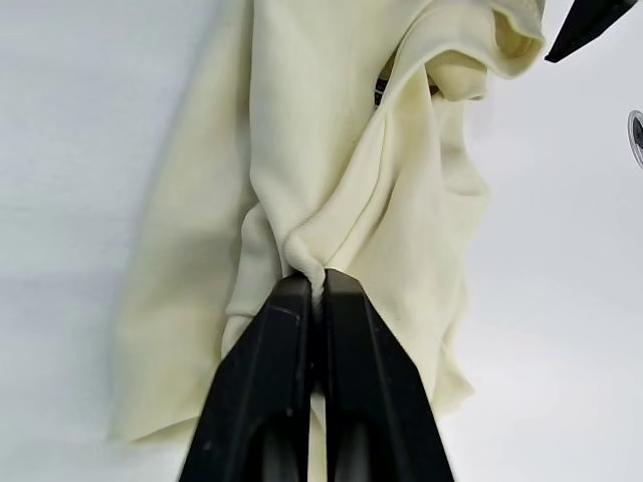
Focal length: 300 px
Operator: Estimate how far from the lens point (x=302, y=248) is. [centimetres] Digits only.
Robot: 9.3
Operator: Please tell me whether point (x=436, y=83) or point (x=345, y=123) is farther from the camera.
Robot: point (x=436, y=83)
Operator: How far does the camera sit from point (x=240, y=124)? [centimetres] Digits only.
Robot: 10.7
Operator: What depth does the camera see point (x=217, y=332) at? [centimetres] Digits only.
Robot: 9.8
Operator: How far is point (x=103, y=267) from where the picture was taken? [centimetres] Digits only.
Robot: 9.1
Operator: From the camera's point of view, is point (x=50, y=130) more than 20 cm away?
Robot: No
